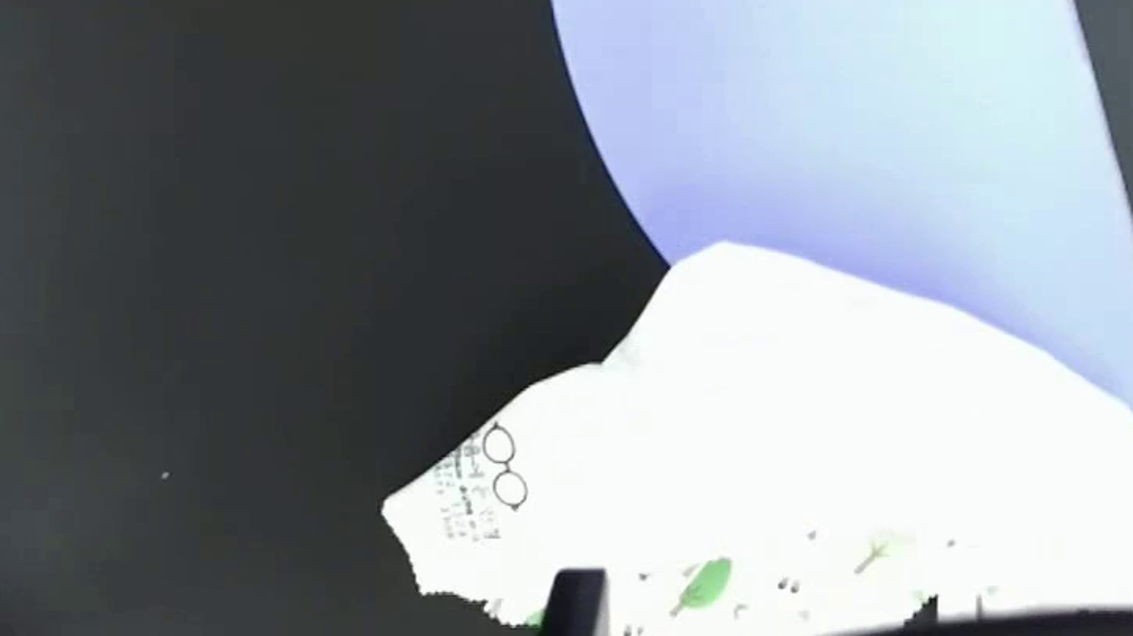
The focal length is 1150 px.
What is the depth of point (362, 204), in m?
0.310
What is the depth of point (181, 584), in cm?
35.1
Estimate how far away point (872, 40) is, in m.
0.281
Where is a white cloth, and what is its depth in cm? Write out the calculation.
Pixel: (824, 459)
Edges: (383, 509), (1119, 402)
Apparent size = √((1119 − 383)² + (509 − 402)²) = 744 px
Physical size ≈ 20.3 cm
Distance = focal length × physical size / apparent size = 1150 × 20.3 / 744 = 31.4 cm
